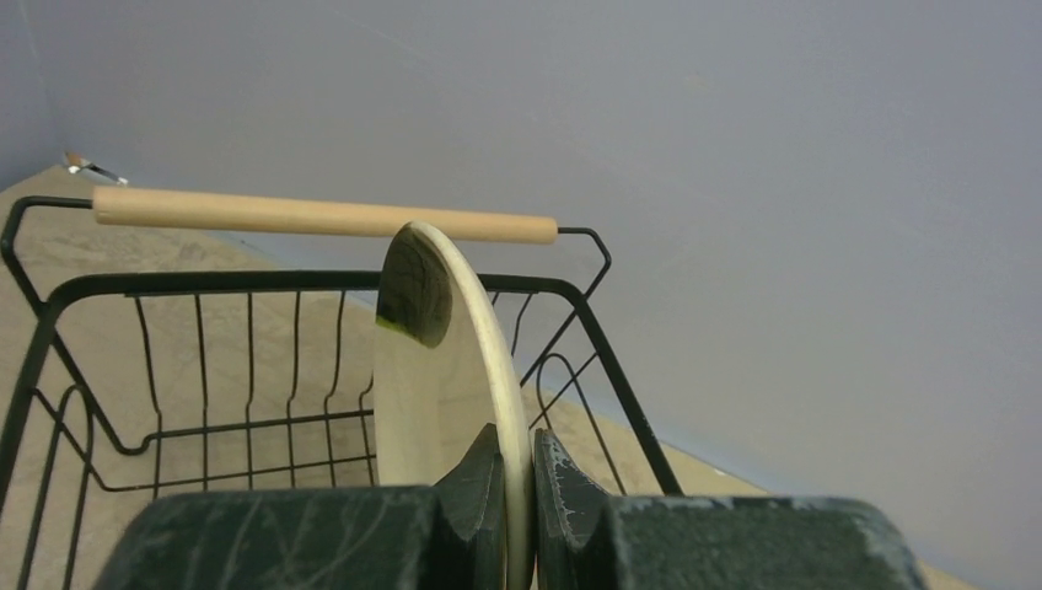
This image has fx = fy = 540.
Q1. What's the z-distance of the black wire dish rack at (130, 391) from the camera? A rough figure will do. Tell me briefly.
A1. I'd say 381 mm.

